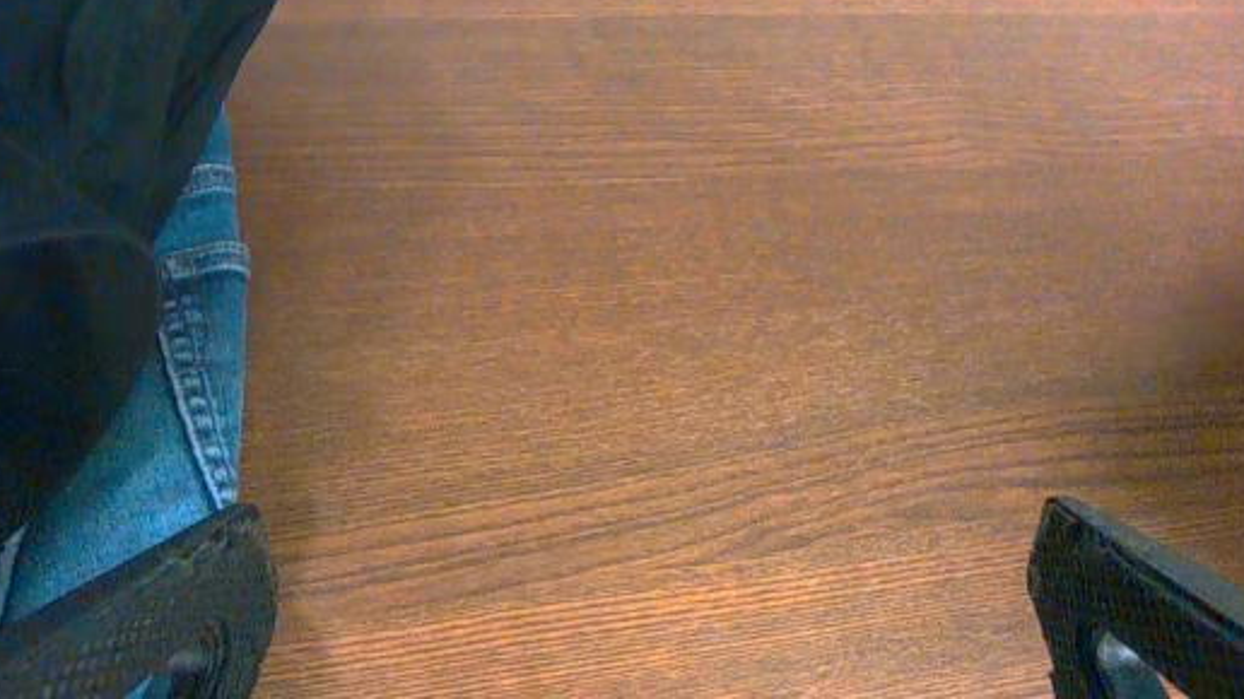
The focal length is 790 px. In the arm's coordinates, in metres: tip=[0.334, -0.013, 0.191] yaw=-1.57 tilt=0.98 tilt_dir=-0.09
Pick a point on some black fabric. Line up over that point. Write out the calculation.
Black fabric: pixel (80, 10)
Where the gripper would land: (577, 648)
Gap right in the image ≈ -0.186 m
Gap up in the image ≈ 0.191 m
Image right, in the arm's axes = (cos(yaw), sin(yaw)) = (cos(-1.57), sin(-1.57)) = (0.001, -1.000)
Image up, in the arm's axes = (-sin(yaw), cos(yaw)) = (1.000, 0.001)
Move = gap right × image right + gap up × image up = -0.186 × (0.001, -1.000) + 0.191 × (1.000, 0.001) = (0.191, 0.186) m
New position = tip + move = (0.334, -0.013) + (0.191, 0.186) = (0.525, 0.173) m
Length of the move = √(0.191² + 0.186²) = 0.267 m
Lined up before the move (within 0.02 m)? 0.267 ≥ 0.02, so no
